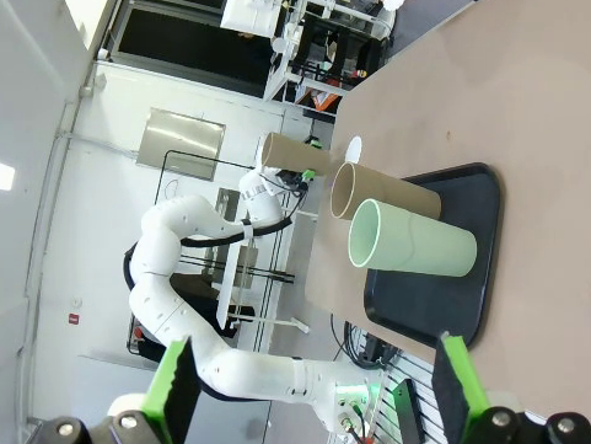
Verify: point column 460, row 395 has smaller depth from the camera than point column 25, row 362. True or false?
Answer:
True.
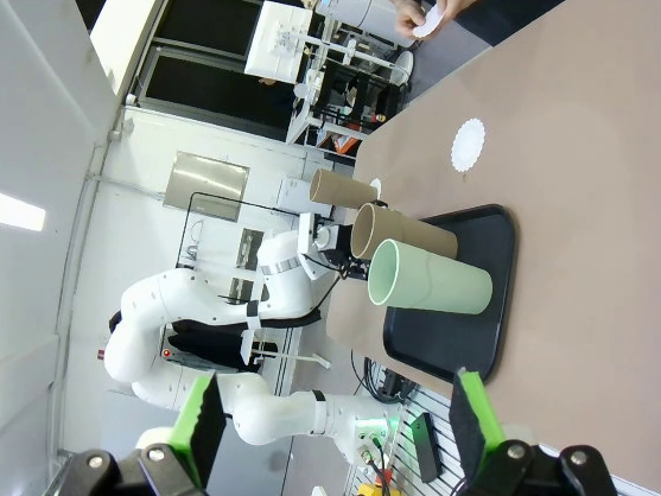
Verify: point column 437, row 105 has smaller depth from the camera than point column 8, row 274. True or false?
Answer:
True.
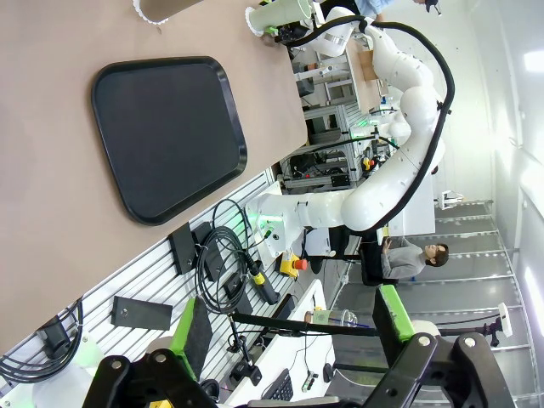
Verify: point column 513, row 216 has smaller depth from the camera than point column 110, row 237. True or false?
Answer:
False.
